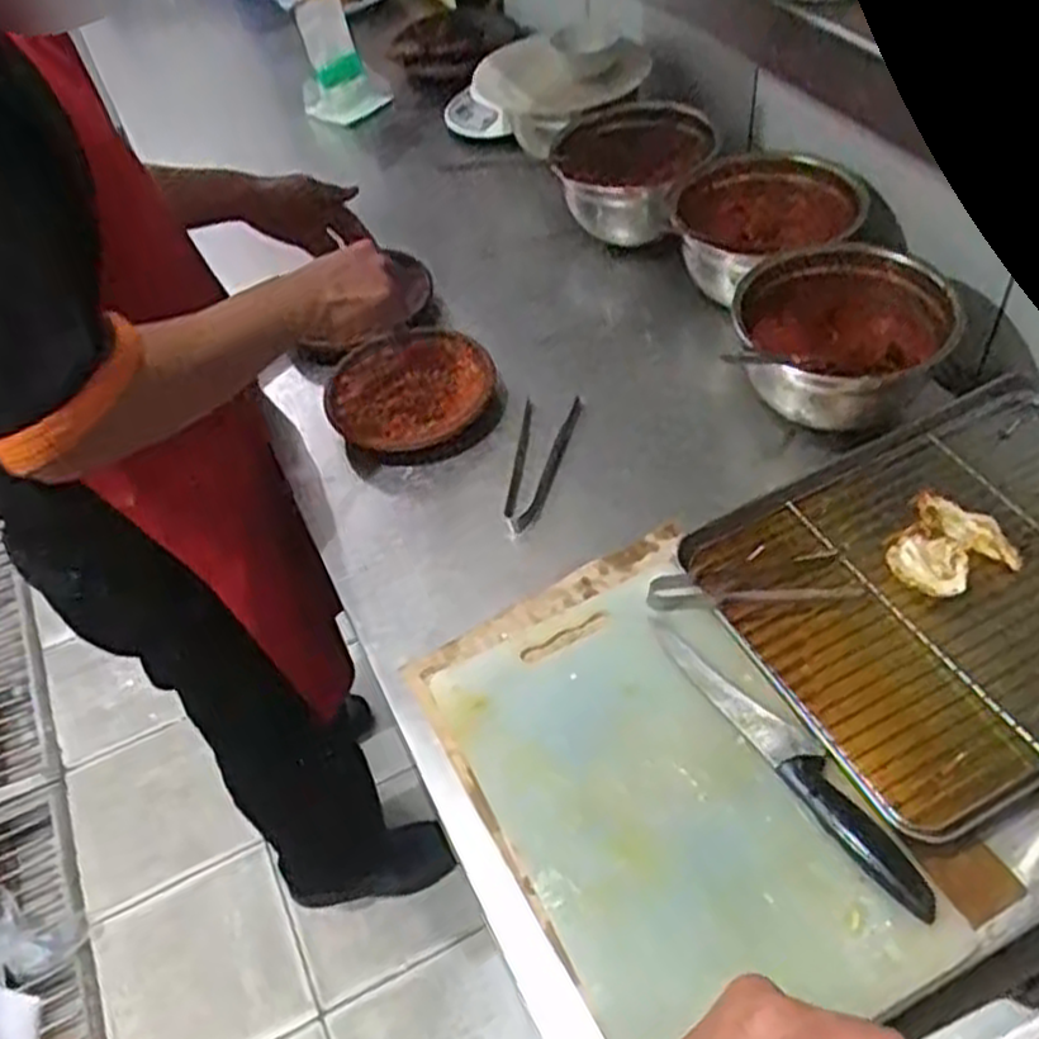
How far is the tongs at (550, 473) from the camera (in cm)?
89.2
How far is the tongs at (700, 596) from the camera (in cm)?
75.9
